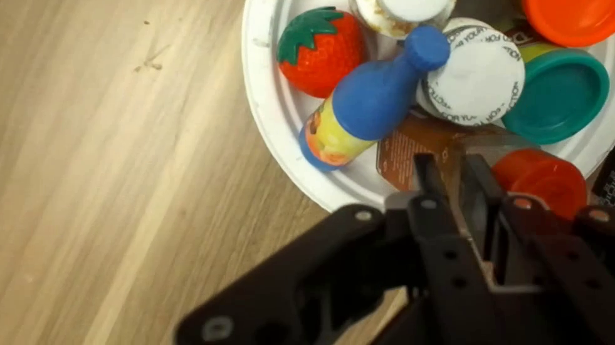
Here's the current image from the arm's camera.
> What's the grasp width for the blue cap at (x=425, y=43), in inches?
Maybe 0.6 in.
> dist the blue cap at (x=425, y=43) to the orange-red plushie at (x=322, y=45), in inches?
approx 2.7 in
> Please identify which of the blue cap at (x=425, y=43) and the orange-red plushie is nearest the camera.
That's the blue cap.
